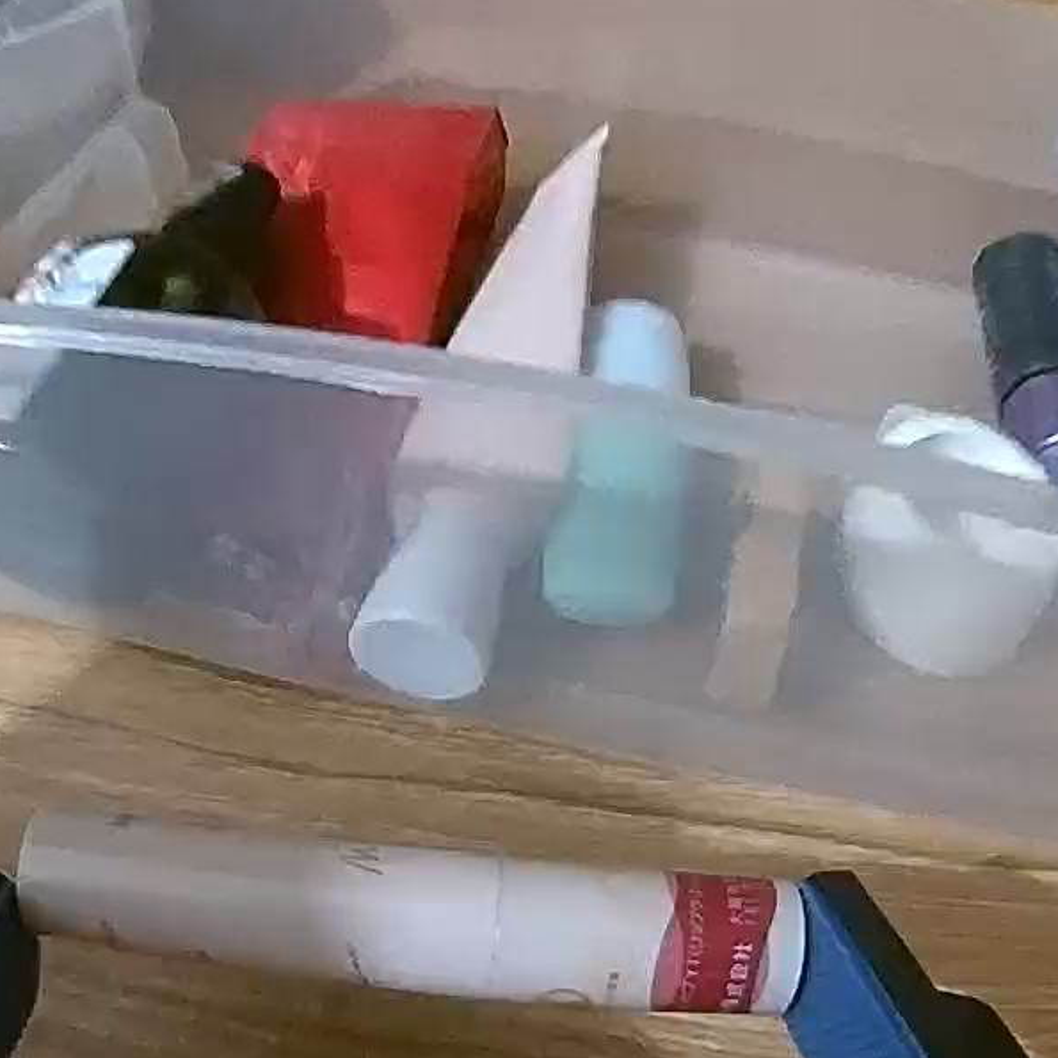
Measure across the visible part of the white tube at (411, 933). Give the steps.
True size ≈ 1.5 cm
Edge pixels: (406, 990), (419, 848)
Apparent size = sqrt((419 - 406)^2 + (990 - 848)^2) = 143 px
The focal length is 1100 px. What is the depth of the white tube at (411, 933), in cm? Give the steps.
Distance from the camera = focal length * true size / apparent size = 1100 * 1.5 / 143 = 11.5 cm
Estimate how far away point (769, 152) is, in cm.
23.4
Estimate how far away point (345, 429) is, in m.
0.12
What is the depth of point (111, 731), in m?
0.18
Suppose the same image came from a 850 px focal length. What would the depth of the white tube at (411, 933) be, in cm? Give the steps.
Distance from the camera = focal length * true size / apparent size = 850 * 1.5 / 143 = 8.9 cm
